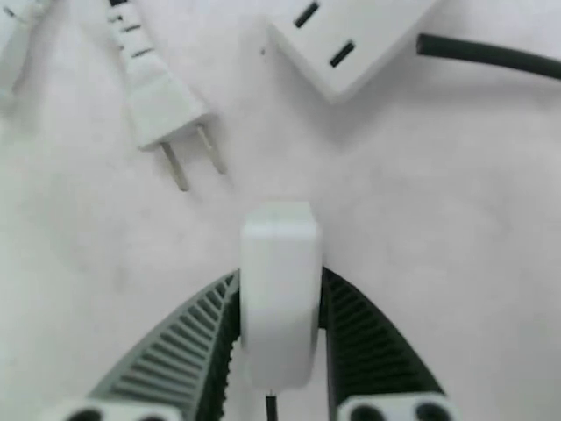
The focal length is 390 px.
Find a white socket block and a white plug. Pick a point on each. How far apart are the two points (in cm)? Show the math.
White socket block: at (281, 232), depth ≈ 10.0 cm
White plug: at (20, 15), depth ≈ 12.3 cm
Offset across the image ≈ 10.5 cm
Depth offset = 12.3 − 10.0 = 2.3 cm
Straight-line distance = √(offset across the image² + depth offset²) = √(10.5² + 2.3²) = 10.7 cm
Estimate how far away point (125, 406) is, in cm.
7.6
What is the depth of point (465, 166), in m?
0.126
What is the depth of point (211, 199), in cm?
13.6
